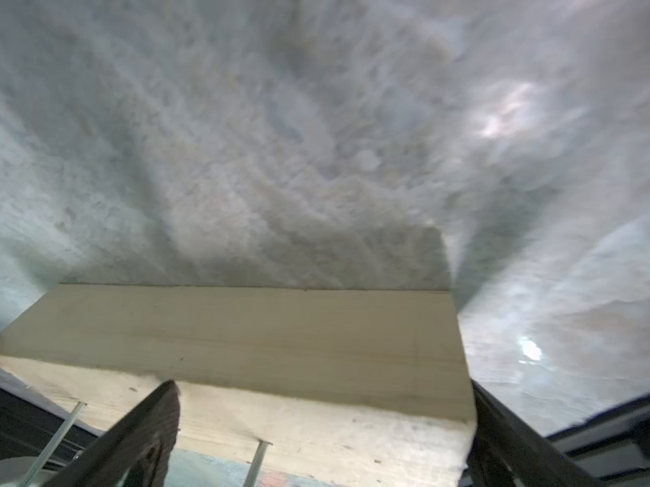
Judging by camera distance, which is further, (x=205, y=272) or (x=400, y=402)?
(x=205, y=272)

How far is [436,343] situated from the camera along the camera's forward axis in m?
0.087

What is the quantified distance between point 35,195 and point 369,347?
0.146 meters

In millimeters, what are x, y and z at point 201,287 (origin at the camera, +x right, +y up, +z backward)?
(-57, -19, -123)

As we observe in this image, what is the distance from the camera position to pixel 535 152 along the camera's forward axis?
2.74 inches

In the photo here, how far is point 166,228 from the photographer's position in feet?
0.350

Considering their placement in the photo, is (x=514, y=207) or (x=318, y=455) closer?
(x=514, y=207)

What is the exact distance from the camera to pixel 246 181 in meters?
0.088

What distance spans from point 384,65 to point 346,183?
3.0cm

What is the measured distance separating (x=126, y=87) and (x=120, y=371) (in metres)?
0.091

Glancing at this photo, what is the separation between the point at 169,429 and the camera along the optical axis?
90 millimetres

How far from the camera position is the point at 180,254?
0.114m

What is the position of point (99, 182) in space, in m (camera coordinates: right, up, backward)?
(-0.085, 0.021, -0.099)

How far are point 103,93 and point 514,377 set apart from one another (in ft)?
0.587

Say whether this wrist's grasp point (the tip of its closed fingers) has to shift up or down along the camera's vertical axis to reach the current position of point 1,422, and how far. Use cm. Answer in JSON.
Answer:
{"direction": "down", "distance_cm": 15.6}

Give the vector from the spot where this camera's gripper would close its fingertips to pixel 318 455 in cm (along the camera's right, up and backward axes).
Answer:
(0.1, -2.5, -0.8)

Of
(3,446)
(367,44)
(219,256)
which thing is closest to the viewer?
(367,44)

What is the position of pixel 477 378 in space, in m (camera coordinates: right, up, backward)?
(0.067, -0.056, -0.125)

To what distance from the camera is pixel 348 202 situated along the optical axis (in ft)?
0.283

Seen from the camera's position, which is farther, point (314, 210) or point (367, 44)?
point (314, 210)

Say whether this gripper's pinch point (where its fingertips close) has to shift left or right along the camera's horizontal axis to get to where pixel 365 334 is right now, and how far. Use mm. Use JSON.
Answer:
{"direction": "right", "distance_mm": 17}

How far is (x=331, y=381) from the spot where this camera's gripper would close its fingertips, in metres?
0.018

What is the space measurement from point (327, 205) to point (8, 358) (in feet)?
0.517

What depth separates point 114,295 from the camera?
0.425ft

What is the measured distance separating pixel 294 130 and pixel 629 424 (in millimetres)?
175

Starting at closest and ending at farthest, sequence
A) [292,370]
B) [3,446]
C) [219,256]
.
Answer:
[292,370] < [219,256] < [3,446]

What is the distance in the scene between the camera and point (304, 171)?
83 millimetres
